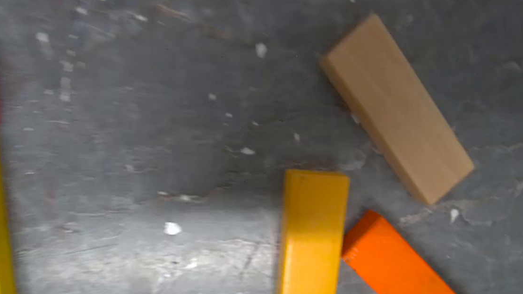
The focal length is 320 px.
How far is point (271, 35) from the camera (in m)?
0.159
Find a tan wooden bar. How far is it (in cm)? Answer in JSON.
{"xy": [395, 108], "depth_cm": 15.5}
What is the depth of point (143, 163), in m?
0.163
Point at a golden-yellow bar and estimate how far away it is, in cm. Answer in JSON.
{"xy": [310, 261], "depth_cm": 16.4}
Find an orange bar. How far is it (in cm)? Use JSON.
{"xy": [412, 285], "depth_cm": 17.2}
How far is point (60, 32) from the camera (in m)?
0.150
